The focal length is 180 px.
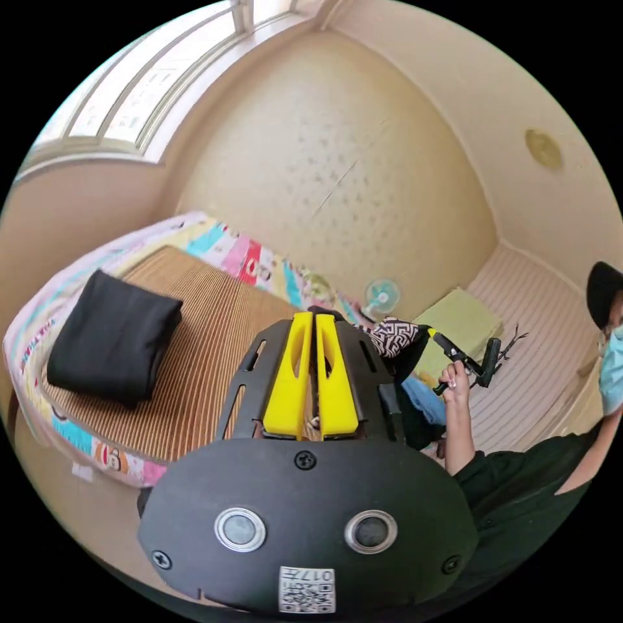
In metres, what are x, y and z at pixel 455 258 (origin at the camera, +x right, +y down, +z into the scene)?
(1.861, -0.775, 1.899)

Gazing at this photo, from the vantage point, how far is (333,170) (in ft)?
4.270

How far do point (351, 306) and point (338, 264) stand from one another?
449 mm

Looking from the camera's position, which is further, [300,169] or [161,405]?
[300,169]

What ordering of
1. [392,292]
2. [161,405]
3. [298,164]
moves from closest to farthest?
[161,405], [298,164], [392,292]

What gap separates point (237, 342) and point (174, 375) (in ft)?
0.841

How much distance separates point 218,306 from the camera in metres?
0.673

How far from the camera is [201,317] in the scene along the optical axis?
1.887 feet

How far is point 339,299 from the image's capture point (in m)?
1.787

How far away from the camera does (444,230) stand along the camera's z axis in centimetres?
167.6

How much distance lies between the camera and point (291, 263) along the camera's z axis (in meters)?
1.693

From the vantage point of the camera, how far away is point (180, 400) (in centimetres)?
34.1

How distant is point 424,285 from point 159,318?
8.265 ft

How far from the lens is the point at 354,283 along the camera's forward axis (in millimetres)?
1918

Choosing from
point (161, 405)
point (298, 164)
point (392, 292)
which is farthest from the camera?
point (392, 292)

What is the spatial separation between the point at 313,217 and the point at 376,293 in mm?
970

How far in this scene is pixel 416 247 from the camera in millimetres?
1778

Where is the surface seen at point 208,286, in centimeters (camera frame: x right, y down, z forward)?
(-45.8, -13.7, 71.8)

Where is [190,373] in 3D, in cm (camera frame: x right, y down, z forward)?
(-32.9, 14.9, 41.1)

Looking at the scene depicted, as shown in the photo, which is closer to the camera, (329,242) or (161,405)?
(161,405)

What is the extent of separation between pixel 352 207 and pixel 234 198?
1065 mm

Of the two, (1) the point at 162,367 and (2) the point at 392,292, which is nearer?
(1) the point at 162,367

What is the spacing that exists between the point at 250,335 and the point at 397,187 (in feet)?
6.108
